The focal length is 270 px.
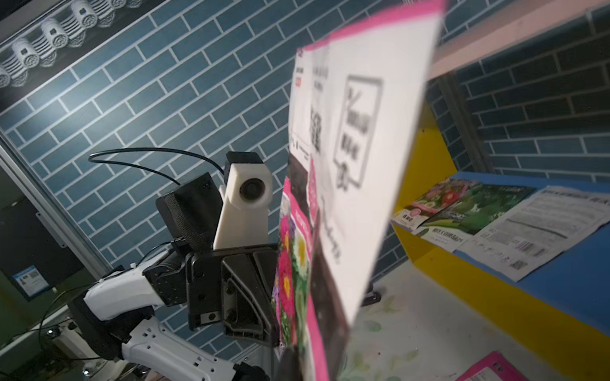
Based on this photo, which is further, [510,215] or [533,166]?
[533,166]

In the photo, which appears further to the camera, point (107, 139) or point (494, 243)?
point (107, 139)

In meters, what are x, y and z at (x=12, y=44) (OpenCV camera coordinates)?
(-0.638, -0.296, 0.578)

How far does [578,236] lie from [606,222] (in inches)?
1.31

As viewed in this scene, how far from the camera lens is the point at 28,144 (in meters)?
0.60

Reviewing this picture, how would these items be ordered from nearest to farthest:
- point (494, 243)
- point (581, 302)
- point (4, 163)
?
point (581, 302) < point (494, 243) < point (4, 163)

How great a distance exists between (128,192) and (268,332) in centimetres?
63.0

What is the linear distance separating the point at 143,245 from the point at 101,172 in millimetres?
195

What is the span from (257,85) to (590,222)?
0.65m

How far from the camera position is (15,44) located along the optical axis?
579 mm

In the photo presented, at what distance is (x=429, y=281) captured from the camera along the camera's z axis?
0.61 metres

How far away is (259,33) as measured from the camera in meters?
0.67

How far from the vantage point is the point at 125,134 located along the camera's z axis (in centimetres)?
63.9

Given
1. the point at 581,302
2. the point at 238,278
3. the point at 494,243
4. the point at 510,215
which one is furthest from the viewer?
the point at 510,215

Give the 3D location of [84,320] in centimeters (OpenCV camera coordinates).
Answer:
(-34.9, 19.2, 40.4)

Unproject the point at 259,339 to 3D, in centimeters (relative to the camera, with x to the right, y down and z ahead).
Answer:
(-3.7, 11.5, 21.5)

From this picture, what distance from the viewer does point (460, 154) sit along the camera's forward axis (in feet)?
2.56

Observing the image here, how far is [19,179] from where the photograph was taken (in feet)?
1.96

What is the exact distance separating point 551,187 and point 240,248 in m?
0.49

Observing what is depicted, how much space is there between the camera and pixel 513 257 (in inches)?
14.16

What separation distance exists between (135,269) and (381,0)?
0.79m

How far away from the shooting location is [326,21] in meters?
0.69

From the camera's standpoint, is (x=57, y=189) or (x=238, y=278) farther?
(x=57, y=189)
